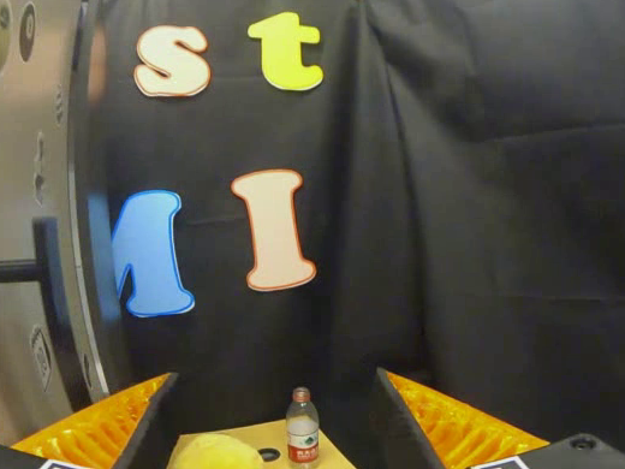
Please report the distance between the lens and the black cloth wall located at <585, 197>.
About 55.8 cm.
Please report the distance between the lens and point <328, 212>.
About 95.3 cm.
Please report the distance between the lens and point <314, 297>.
About 94.4 cm.
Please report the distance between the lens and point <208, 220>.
About 86.8 cm.
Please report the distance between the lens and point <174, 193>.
About 84.4 cm.
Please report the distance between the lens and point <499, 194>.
About 71.2 cm.
